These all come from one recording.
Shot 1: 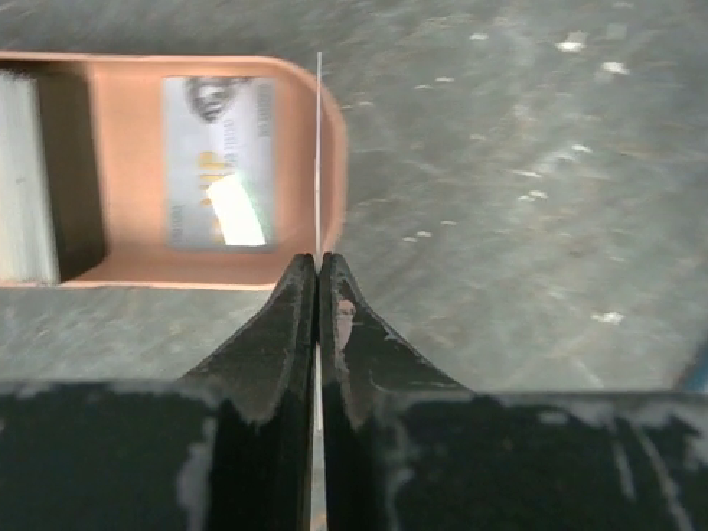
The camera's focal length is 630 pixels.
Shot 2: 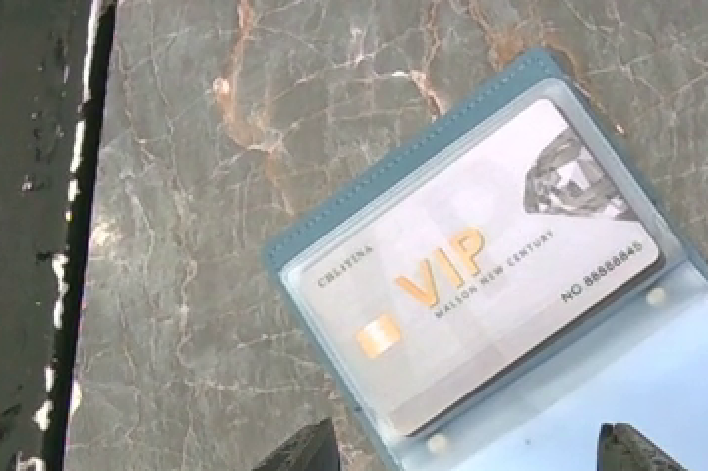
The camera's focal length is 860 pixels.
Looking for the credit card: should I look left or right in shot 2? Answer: Right
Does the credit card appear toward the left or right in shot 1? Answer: Left
